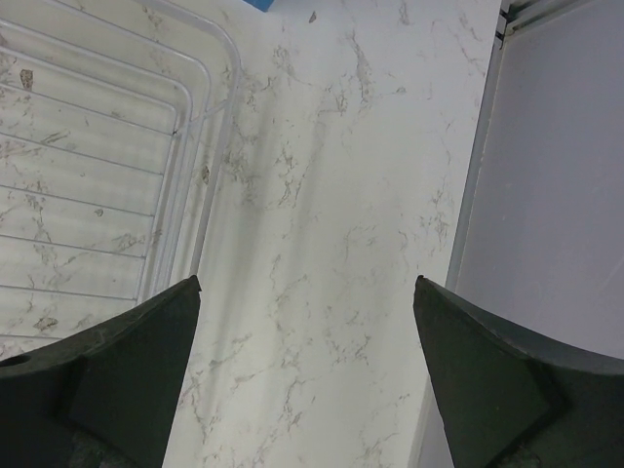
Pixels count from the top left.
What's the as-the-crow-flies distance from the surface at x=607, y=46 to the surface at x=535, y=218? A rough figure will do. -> Approximately 7 inches.
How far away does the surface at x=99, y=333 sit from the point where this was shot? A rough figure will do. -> Around 4 inches.
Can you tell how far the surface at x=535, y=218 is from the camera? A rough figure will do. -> Roughly 16 inches.
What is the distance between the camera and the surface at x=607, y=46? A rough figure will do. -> The camera is 15 inches from the surface at x=607, y=46.
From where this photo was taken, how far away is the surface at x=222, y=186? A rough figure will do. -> Around 12 inches.
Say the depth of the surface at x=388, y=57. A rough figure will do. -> The camera is 15 inches from the surface at x=388, y=57.
